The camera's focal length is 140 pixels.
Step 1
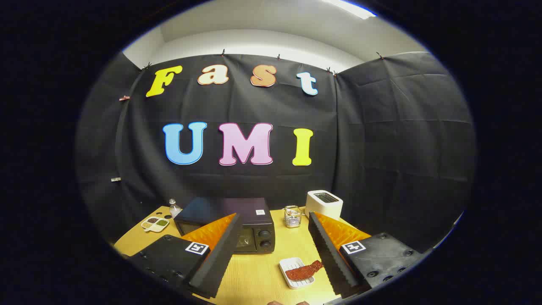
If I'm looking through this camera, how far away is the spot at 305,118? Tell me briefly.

Depth: 1.006 m.

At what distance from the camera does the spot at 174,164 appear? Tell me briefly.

About 0.740 m.

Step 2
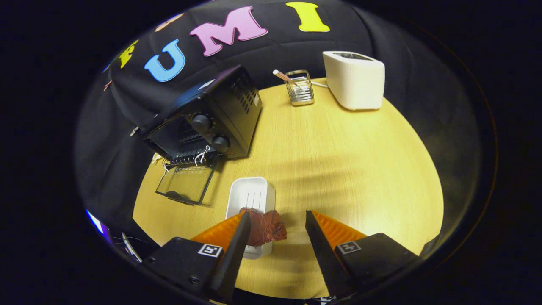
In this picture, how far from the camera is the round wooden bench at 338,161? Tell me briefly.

About 0.239 m from the camera.

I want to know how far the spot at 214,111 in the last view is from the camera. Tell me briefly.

Maybe 0.209 m.

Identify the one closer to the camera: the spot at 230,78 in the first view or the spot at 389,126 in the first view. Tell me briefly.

Looks like the spot at 389,126 in the first view.

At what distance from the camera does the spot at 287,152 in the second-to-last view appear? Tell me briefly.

Around 0.964 m.

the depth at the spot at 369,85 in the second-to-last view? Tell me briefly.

0.767 m or so.

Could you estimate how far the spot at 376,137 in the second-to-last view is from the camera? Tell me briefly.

0.803 m, roughly.

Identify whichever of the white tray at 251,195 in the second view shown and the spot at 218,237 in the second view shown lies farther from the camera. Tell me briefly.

The white tray at 251,195 in the second view shown is more distant.

